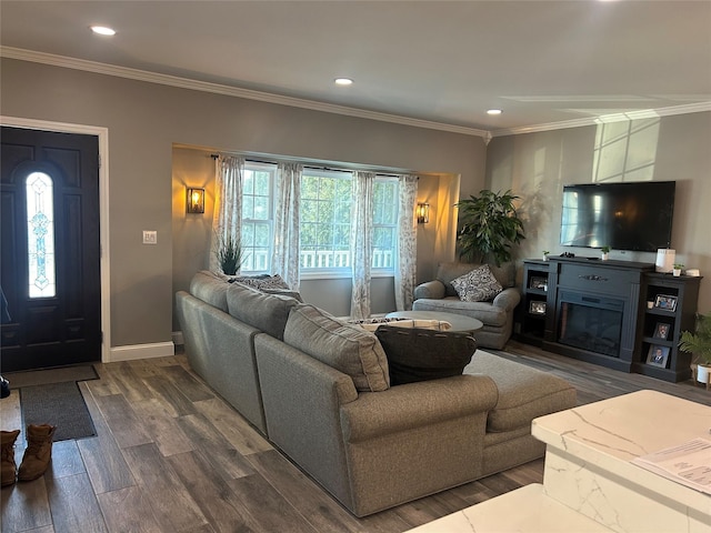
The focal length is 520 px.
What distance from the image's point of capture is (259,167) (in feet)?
19.0

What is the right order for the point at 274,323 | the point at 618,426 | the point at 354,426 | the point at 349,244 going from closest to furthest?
1. the point at 618,426
2. the point at 354,426
3. the point at 274,323
4. the point at 349,244

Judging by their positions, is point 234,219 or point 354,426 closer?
point 354,426

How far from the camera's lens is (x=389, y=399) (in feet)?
8.00

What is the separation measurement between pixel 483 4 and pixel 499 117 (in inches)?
128

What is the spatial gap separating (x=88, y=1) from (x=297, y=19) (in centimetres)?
124

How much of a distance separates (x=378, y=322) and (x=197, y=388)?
5.70 feet

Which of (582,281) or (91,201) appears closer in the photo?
(91,201)

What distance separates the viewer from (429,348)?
2592 millimetres

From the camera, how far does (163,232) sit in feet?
16.2

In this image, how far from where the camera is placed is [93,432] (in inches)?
131

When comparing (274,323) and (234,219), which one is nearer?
(274,323)

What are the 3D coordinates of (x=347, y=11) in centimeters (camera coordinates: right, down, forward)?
(-5, -151, 304)

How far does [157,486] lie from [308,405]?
0.92 m

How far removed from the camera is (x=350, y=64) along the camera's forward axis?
4.10 meters

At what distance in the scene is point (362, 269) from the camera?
6605 millimetres

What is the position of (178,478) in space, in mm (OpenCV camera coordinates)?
(-962, 1149, 2799)

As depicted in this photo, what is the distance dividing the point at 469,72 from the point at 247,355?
284cm

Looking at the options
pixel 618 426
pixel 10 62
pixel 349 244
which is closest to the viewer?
pixel 618 426

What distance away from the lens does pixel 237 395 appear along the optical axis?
11.8 ft

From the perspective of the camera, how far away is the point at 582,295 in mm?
5520

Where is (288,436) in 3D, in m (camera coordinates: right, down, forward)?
(-0.38, 0.97, 2.94)

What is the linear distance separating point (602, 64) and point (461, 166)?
10.1ft
